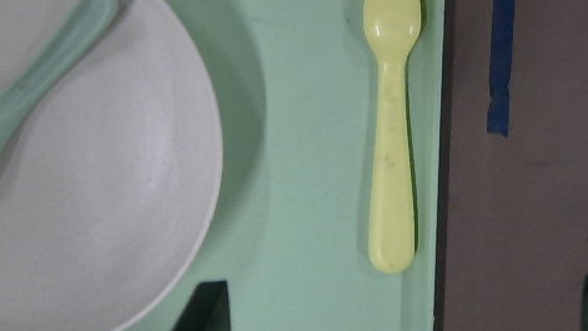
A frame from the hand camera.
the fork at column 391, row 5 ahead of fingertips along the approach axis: 11.0 centimetres.
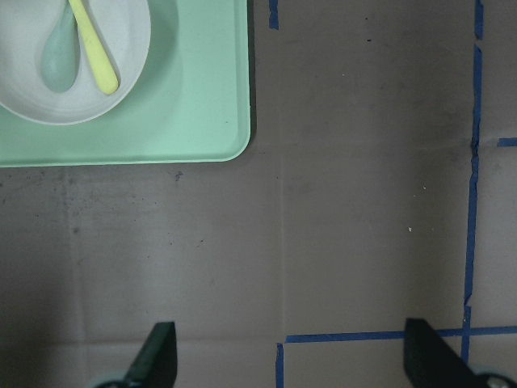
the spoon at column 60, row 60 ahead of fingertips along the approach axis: 28.2 centimetres.
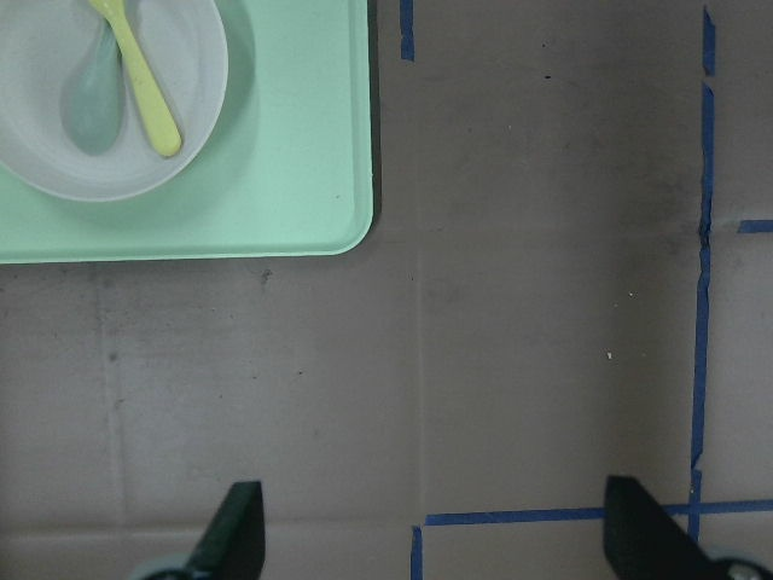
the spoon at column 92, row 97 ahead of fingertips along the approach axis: 28.7 centimetres.
